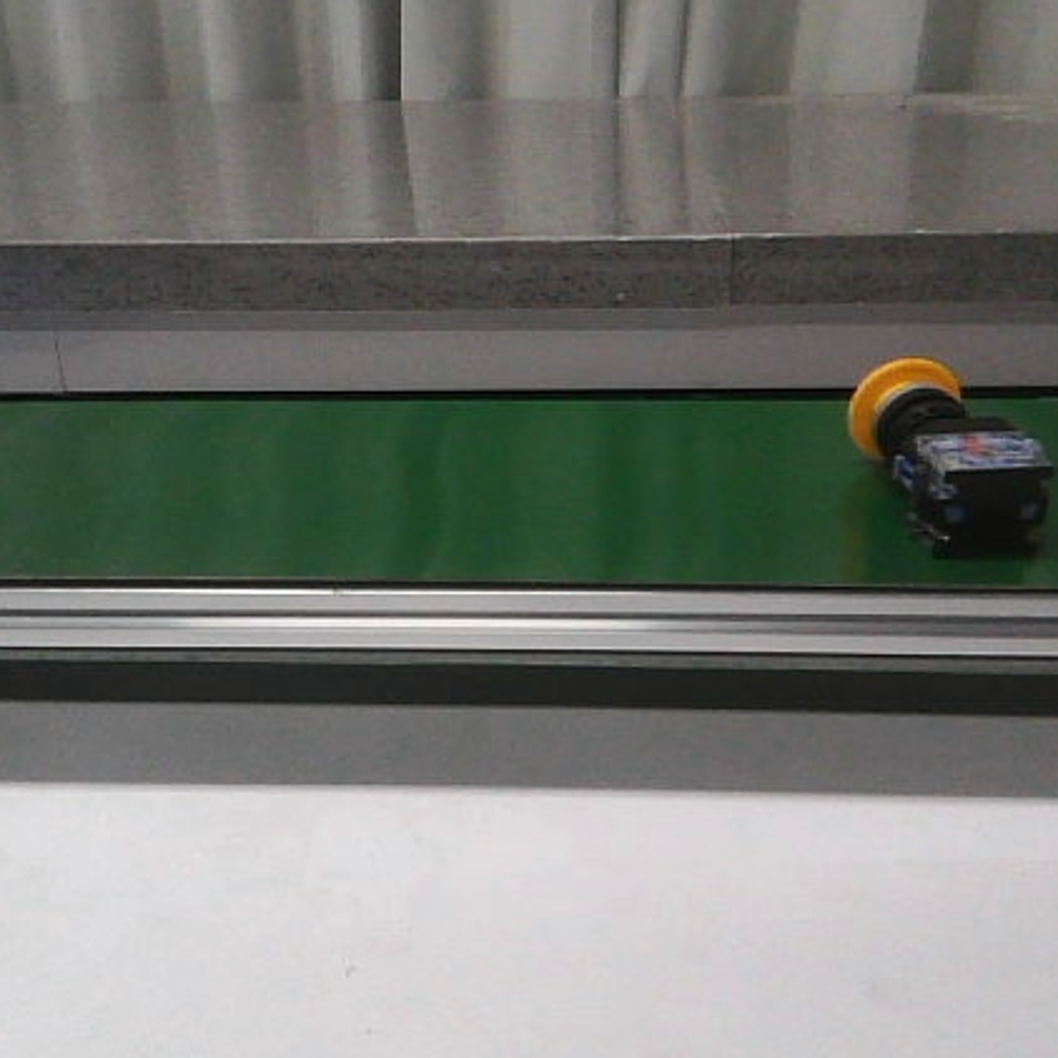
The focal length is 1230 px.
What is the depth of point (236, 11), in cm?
122.1
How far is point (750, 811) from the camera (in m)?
0.366
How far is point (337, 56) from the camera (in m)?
1.247
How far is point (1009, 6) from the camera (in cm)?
122.8
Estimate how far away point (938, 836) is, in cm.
35.5
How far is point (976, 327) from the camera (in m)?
0.672
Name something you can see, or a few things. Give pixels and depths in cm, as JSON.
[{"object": "aluminium conveyor front rail", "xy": [139, 623], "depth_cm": 36.9}]
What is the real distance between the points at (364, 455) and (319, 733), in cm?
10.1
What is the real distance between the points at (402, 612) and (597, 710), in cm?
8.6
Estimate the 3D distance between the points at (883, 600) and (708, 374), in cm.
34.7
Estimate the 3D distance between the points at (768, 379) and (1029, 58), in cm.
75.0
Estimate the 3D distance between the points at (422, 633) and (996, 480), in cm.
17.4
